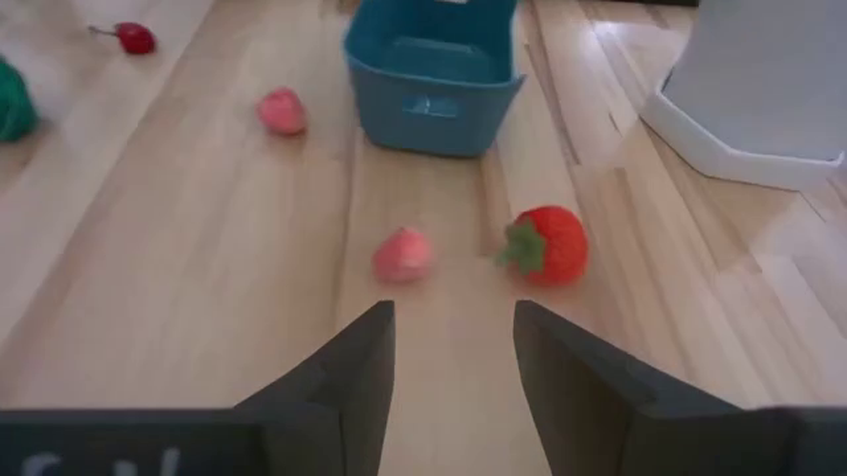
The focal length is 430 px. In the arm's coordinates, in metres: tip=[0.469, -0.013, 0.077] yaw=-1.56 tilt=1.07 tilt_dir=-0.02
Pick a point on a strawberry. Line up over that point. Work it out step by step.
Strawberry: at (549, 245)
Going straight down, the gripper lands at: (435, 423)
Gap right in the picture ≈ 0.052 m
Gap up in the picture ≈ 0.071 m
Picture right, in the arm's axes = (cos(yaw), sin(yaw)) = (cos(-1.56), sin(-1.56)) = (0.011, -1.000)
Picture up, in the arm's axes = (-sin(yaw), cos(yaw)) = (1.000, 0.011)
Move = gap right × picture right + gap up × picture up = 0.052 × (0.011, -1.000) + 0.071 × (1.000, 0.011) = (0.072, -0.051) m
Target = tip + move = (0.469, -0.013) + (0.072, -0.051) = (0.541, -0.064) m
Length of the move = √(0.072² + (-0.051)²) = 0.088 m
Lined up before moving (within 0.02 m)? 0.088 ≥ 0.02, so no
